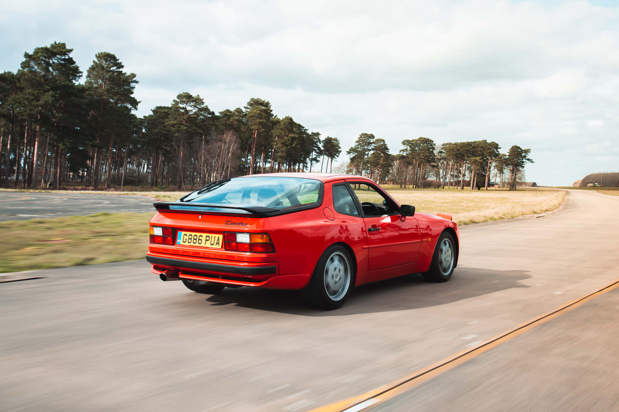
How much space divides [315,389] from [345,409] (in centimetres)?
34

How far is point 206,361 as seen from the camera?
11.3 feet

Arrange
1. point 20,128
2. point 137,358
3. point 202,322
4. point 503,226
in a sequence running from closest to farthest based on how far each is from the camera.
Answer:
1. point 137,358
2. point 202,322
3. point 503,226
4. point 20,128

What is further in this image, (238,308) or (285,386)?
(238,308)

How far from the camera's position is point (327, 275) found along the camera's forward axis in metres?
4.98

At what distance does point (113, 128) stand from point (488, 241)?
59.8 meters

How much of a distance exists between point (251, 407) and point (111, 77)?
65.3 metres

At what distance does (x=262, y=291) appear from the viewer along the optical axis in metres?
5.91

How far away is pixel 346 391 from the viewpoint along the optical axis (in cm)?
298

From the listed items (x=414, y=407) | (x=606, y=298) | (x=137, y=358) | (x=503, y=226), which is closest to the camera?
(x=414, y=407)

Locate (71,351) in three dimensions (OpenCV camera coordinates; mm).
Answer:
(-1752, 1075, 3570)

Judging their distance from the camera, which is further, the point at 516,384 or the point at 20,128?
the point at 20,128

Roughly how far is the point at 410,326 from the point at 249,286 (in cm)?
230

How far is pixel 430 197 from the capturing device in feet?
178

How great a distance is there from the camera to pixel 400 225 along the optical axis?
20.0 feet

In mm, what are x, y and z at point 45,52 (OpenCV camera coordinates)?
(-27520, -16074, 50594)

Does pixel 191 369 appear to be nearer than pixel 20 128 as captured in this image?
Yes

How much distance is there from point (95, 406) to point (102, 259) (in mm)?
5893

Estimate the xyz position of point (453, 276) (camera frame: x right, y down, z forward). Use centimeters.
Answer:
(222, 109, 746)

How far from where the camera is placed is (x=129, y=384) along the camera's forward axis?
2994mm

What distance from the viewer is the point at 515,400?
292cm

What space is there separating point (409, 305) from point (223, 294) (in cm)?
218

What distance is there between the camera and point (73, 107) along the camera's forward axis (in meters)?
53.4
